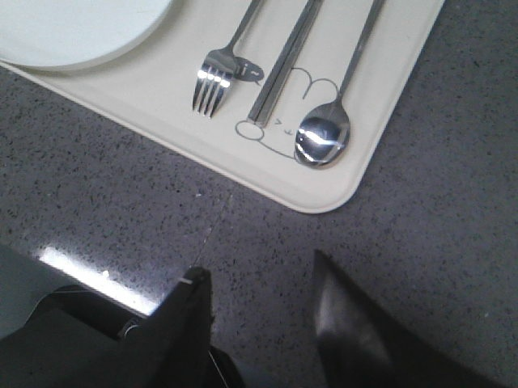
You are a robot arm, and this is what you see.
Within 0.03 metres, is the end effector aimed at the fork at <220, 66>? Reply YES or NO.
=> NO
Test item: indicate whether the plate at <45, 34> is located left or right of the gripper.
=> Left.
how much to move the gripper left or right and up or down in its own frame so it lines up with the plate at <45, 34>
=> You'd move 16.6 centimetres left and 7.1 centimetres up.
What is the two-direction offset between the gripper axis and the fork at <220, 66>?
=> Shift 3.2 centimetres left and 4.9 centimetres up.
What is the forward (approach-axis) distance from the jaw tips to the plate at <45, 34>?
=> About 22.8 centimetres, forward only.
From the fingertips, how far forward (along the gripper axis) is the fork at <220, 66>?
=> Roughly 21.4 centimetres ahead of the tips.
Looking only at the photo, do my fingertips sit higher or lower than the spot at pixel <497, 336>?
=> In the photo, the fingertips appear higher than the spot at pixel <497, 336>.
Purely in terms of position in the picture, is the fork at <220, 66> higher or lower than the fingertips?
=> The fork at <220, 66> is higher in the picture.
